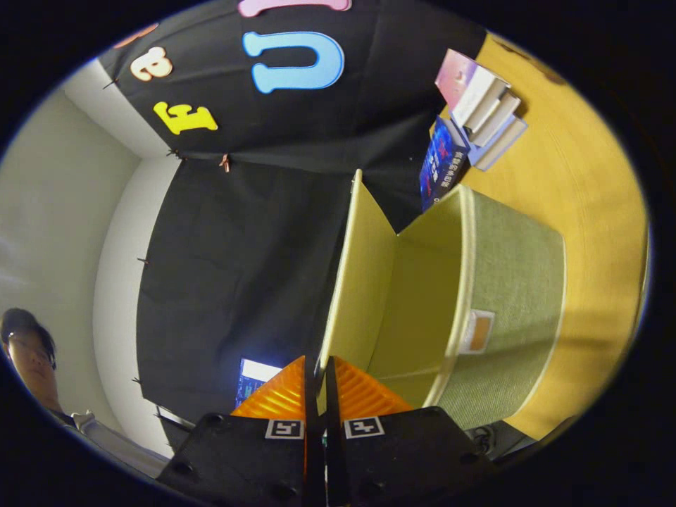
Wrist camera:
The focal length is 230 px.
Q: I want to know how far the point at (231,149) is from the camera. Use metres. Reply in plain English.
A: Along the camera's viewing axis, the point at (231,149) is 1.161 m out.
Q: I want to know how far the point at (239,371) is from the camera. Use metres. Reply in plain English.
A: Along the camera's viewing axis, the point at (239,371) is 0.873 m out.
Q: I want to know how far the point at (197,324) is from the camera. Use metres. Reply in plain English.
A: Along the camera's viewing axis, the point at (197,324) is 0.931 m out.
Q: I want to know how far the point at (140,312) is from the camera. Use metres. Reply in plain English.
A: Along the camera's viewing axis, the point at (140,312) is 0.928 m out.
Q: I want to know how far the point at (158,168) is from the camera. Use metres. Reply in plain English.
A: Along the camera's viewing axis, the point at (158,168) is 1.454 m out.
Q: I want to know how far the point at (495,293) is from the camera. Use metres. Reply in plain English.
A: Along the camera's viewing axis, the point at (495,293) is 0.154 m out.
